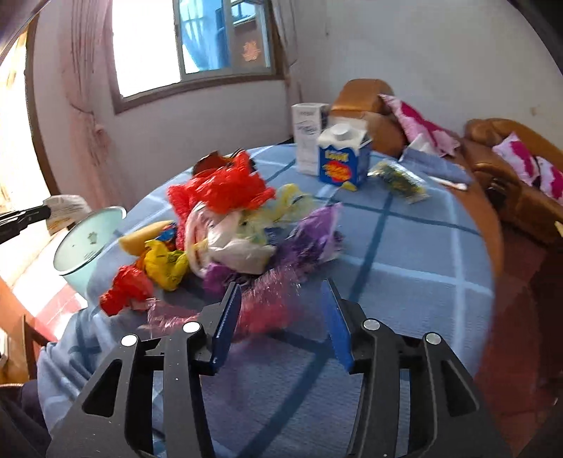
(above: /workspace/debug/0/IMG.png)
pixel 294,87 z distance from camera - 2.08 m
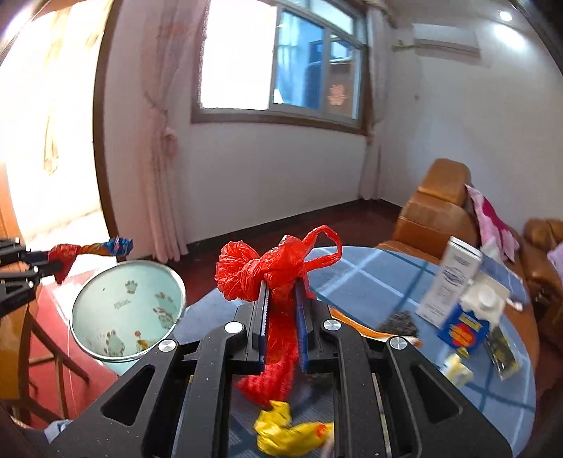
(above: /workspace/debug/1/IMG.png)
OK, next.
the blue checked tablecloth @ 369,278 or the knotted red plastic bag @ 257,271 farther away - the blue checked tablecloth
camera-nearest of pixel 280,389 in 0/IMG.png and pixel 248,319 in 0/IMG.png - pixel 280,389 in 0/IMG.png
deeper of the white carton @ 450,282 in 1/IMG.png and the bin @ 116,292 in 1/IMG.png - the bin
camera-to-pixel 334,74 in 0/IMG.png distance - 1.96 m
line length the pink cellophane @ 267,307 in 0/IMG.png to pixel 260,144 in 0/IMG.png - 2.18 m
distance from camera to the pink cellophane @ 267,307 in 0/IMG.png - 0.15 m
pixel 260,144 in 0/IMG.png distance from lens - 2.11 m
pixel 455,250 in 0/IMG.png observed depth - 0.19 m
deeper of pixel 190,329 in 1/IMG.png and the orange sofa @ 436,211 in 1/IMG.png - the orange sofa @ 436,211 in 1/IMG.png
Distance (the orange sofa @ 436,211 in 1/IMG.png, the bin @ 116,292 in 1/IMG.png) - 1.25 m
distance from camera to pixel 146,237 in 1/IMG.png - 1.11 m
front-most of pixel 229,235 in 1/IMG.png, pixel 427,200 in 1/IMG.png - pixel 427,200 in 1/IMG.png
